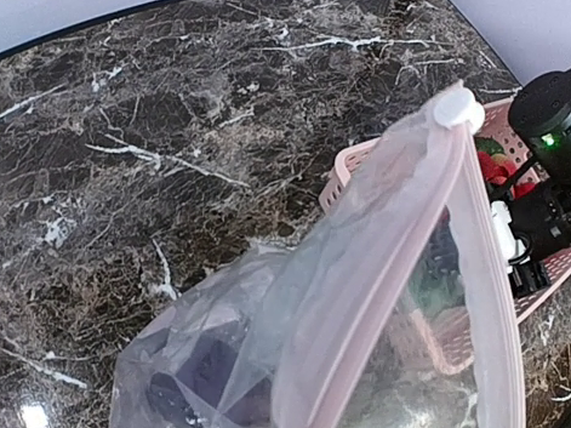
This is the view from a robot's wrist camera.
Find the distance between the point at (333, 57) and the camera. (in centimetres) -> 50.9 centimetres
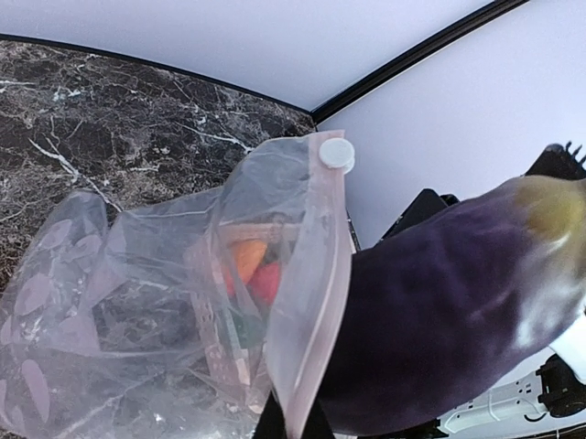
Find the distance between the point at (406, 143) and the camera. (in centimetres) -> 71.6 centimetres
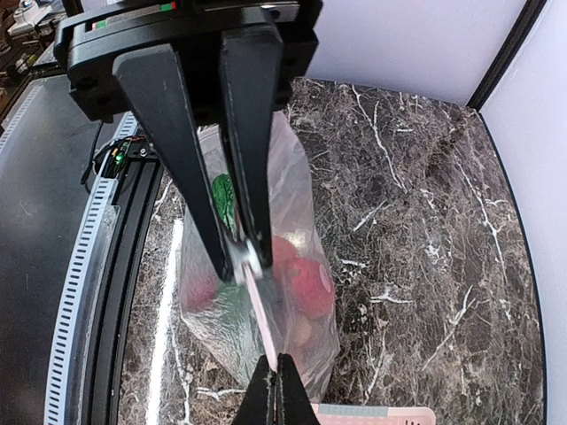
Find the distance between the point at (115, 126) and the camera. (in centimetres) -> 54.3 centimetres
